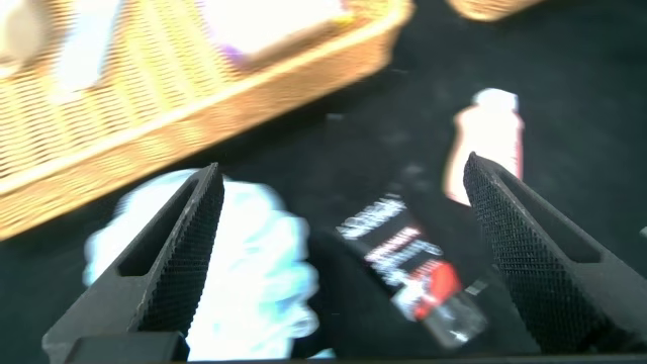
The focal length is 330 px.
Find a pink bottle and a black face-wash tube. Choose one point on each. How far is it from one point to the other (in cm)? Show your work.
Pink bottle: pixel (488, 122), depth ≈ 29.6 cm
Black face-wash tube: pixel (382, 237), depth ≈ 26.5 cm
Difference in the image plane ≈ 14.3 cm
Depth difference = 29.6 - 26.5 = 3.1 cm
Straight-line distance = √(difference in the image plane² + depth difference²) = √(14.3² + 3.1²) = 14.6 cm
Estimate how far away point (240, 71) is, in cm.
29.2
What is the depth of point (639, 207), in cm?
30.6
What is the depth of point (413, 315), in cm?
23.6
